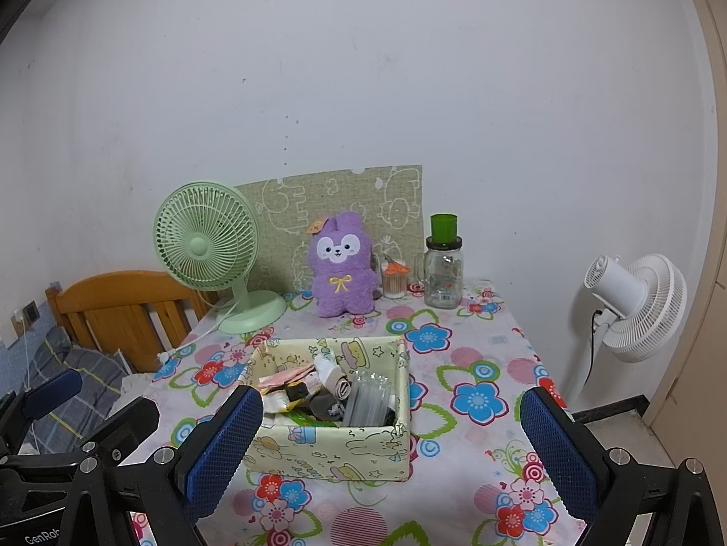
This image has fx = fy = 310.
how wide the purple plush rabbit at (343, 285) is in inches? Close to 4.8 inches.
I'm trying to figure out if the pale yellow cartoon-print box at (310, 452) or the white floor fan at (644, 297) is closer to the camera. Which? It looks like the pale yellow cartoon-print box is nearer.
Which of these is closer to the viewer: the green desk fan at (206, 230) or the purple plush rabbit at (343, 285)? Pretty sure it's the green desk fan.
